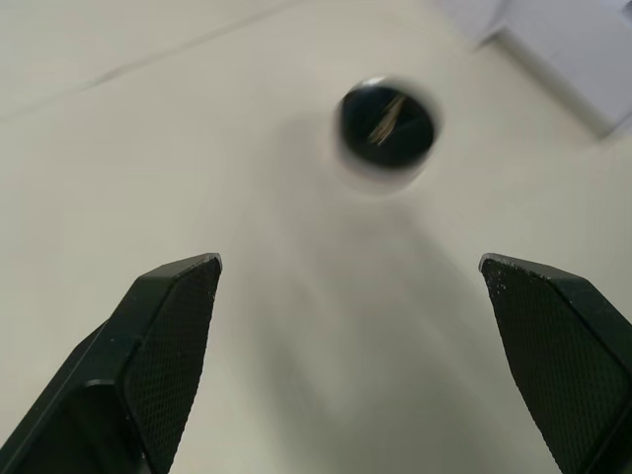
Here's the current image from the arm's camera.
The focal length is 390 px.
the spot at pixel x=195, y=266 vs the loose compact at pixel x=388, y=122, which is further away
The loose compact at pixel x=388, y=122
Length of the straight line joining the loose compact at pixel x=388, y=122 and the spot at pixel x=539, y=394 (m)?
0.149 meters
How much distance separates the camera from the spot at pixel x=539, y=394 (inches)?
3.0 inches
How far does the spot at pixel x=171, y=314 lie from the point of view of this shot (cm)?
7.0 centimeters
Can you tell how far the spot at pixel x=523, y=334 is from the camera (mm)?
82 millimeters
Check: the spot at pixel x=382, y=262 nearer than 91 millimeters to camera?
No
